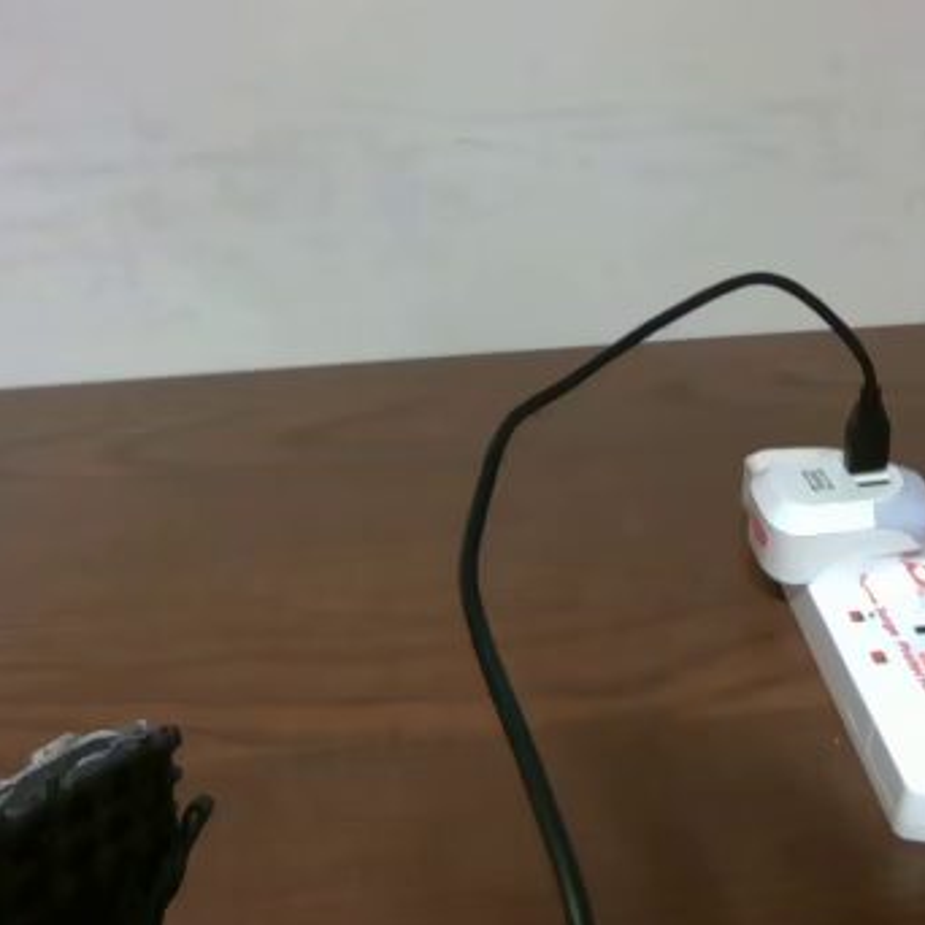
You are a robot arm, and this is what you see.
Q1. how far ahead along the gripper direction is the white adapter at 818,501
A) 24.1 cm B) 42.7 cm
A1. A

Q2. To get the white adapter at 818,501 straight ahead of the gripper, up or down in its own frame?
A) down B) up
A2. A

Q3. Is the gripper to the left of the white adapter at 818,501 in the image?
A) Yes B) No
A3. A

